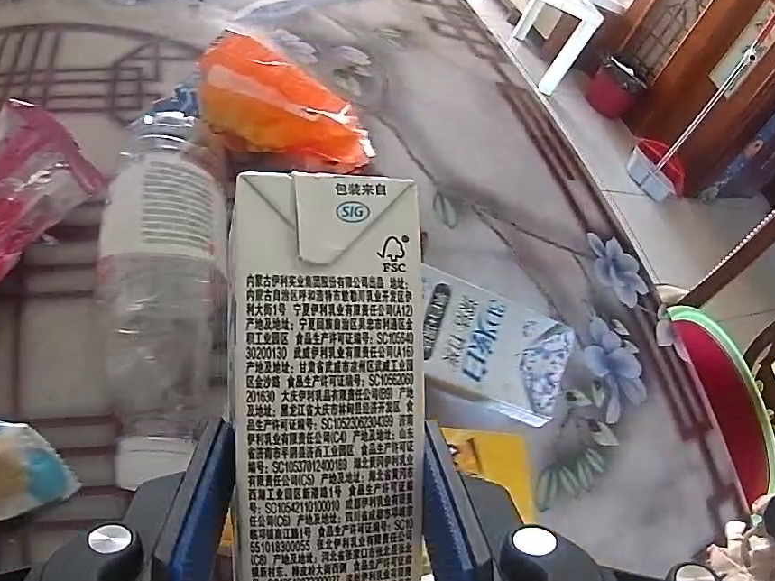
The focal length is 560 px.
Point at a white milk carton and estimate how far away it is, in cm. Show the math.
Pixel: (325, 378)
Endpoints: (236, 432), (422, 429)
Span in pixels = sqrt((422 - 236)^2 + (432 - 429)^2) = 186 px
Actual span ≈ 3.6 cm
Distance = focal length * actual span / span in pixels = 560 * 3.6 / 186 = 10.8 cm
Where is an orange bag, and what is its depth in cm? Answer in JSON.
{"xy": [255, 97], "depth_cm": 28.0}
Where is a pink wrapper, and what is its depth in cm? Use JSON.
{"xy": [30, 174], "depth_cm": 24.2}
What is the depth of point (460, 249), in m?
0.341
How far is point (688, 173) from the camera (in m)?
1.963
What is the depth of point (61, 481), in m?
0.198
